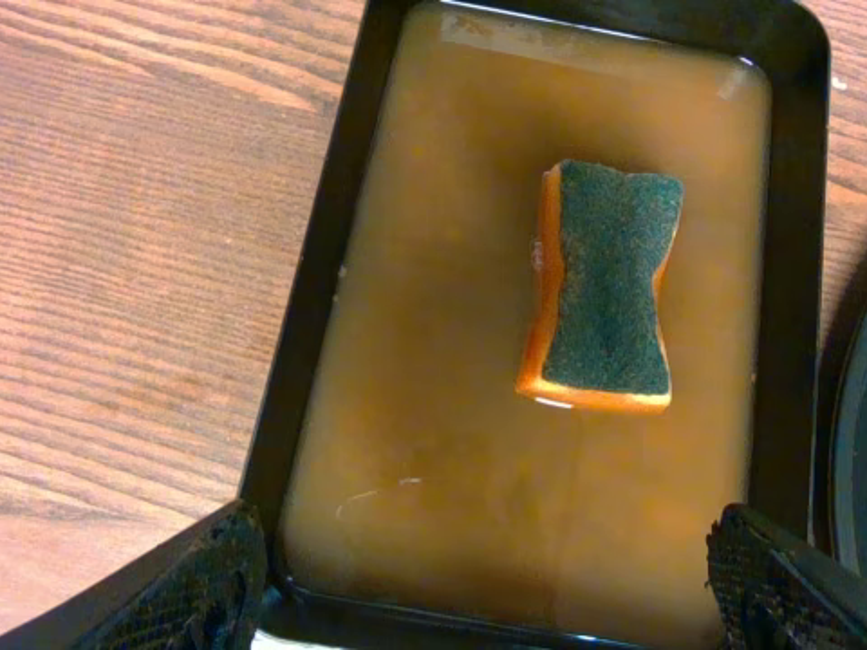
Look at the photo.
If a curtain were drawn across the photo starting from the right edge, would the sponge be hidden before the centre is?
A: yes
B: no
A
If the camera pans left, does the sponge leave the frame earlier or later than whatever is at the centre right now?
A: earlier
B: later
A
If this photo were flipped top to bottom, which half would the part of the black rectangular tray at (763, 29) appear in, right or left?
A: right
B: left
A
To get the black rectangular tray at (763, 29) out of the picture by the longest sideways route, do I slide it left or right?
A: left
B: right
A
